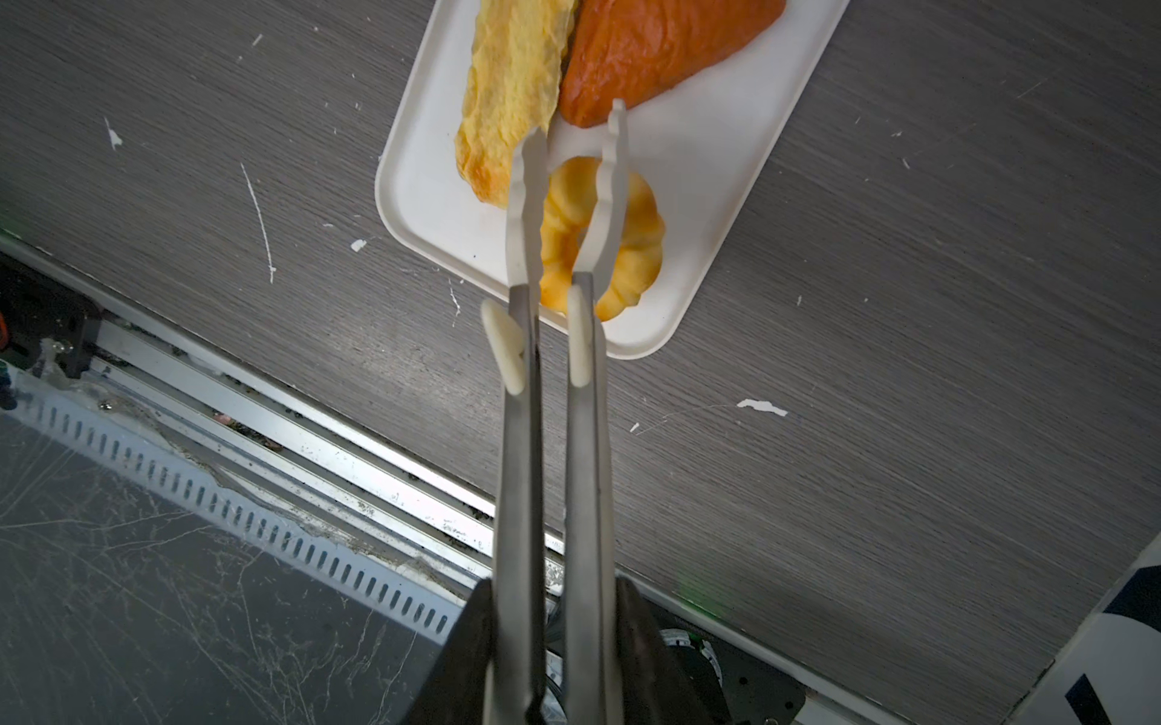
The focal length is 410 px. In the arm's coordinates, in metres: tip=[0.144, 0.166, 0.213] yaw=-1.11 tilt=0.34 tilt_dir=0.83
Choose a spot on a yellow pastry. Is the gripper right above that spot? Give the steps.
Yellow pastry: pixel (522, 28)
Going straight down, the gripper lands at: (587, 395)
Gap right in the picture ≈ -0.036 m
Gap up in the picture ≈ 0.206 m
Picture right, in the arm's axes = (cos(yaw), sin(yaw)) = (cos(-1.11), sin(-1.11)) = (0.445, -0.896)
Picture up, in the arm's axes = (-sin(yaw), cos(yaw)) = (0.896, 0.445)
Move = gap right · picture right + gap up · picture up = -0.036 · (0.445, -0.896) + 0.206 · (0.896, 0.445) = (0.169, 0.124) m
Goal = tip + move = (0.144, 0.166) + (0.169, 0.124) = (0.313, 0.290) m
Distance to move = √(0.169² + 0.124²) = 0.210 m
Lined up (within 0.02 m)? 0.210 ≥ 0.02, so no
